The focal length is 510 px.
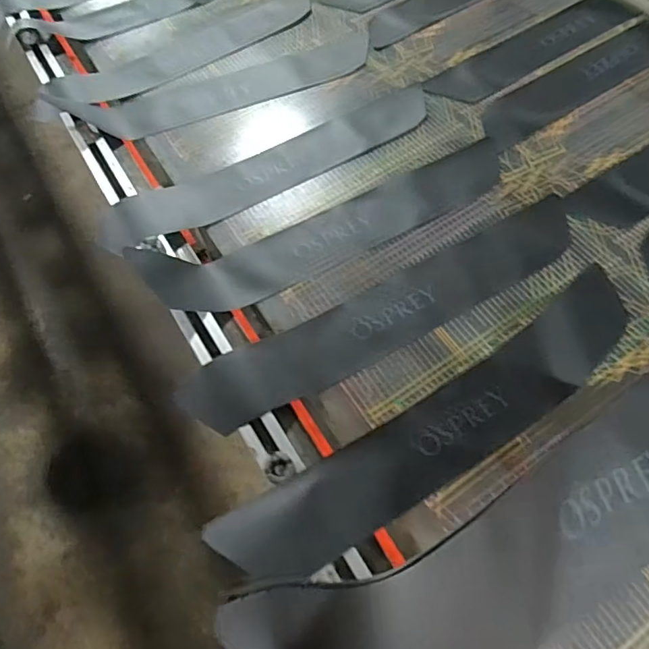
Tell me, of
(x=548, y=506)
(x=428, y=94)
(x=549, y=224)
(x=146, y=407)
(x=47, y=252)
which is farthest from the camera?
(x=47, y=252)

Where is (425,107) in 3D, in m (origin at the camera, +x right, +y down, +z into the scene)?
(0.204, -0.439, 1.014)

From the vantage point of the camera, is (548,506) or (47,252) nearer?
(548,506)

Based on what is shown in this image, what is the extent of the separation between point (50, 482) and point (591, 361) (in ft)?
4.679

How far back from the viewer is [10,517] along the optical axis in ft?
4.665

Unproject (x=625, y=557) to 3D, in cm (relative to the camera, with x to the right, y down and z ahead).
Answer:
(25.7, 19.9, 44.0)

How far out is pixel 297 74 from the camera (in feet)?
3.624

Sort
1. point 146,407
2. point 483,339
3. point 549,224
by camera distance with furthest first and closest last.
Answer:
point 146,407 → point 549,224 → point 483,339

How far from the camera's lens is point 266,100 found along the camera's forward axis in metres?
1.082

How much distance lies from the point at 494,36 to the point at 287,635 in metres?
1.209

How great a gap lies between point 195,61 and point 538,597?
119.8 cm

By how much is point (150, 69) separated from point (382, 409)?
949mm

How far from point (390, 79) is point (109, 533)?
4.393 feet

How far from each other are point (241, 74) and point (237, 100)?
0.272ft

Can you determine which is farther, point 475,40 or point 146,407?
point 146,407

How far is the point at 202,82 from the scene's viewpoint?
111.2 centimetres

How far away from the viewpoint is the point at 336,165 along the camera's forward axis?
37.70 inches

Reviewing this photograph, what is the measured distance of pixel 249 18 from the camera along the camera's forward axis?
48.03 inches

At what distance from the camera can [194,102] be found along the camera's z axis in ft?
3.563

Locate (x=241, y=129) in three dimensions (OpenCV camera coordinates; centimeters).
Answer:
(-17.1, -40.3, 104.5)

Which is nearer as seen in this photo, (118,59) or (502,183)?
(502,183)

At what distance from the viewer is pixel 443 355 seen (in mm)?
771

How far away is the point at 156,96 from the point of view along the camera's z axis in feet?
3.583
